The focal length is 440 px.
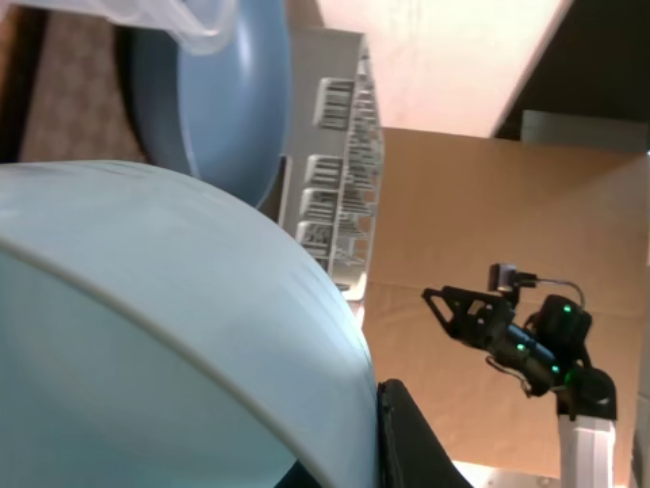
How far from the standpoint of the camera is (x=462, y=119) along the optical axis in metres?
1.051

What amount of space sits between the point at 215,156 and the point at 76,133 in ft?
0.496

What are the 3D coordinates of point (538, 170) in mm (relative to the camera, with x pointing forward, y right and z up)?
(1058, 537, 186)

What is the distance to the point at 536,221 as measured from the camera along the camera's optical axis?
1.052 metres

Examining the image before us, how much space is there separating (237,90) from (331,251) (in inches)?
7.82

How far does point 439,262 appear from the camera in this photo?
42.86 inches

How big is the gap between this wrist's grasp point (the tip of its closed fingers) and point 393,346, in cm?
104.5

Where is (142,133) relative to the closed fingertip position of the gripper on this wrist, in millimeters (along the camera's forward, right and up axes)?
(195, -123, 104)

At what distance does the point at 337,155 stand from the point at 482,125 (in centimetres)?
69.6

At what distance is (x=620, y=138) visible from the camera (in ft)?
3.437

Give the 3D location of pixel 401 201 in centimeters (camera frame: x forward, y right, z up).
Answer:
(111.4, 19.7, 10.9)

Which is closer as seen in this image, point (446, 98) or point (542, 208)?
point (446, 98)

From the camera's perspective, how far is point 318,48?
530 millimetres

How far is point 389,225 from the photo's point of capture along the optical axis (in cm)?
111.6

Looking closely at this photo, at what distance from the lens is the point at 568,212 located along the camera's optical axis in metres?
1.039

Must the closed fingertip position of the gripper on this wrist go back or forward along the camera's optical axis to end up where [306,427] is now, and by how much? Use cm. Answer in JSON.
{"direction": "back", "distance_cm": 3.3}

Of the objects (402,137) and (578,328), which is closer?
(578,328)

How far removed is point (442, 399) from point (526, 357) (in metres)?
0.558

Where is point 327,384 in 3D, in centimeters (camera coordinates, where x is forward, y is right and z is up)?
(7.3, 0.1, -2.3)

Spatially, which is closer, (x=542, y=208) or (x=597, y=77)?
(x=597, y=77)

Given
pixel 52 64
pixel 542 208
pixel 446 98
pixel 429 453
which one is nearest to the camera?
pixel 429 453

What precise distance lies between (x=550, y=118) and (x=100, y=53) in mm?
1095

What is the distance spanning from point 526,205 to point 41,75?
1051mm

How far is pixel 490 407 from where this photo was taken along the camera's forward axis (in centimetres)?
105.7

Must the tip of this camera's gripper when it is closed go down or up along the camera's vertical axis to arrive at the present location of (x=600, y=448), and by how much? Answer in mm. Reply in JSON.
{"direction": "down", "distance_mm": 229}

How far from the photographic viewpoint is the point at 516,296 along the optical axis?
0.601 metres

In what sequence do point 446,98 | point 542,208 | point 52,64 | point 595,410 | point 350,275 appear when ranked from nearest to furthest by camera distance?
1. point 52,64
2. point 595,410
3. point 350,275
4. point 446,98
5. point 542,208
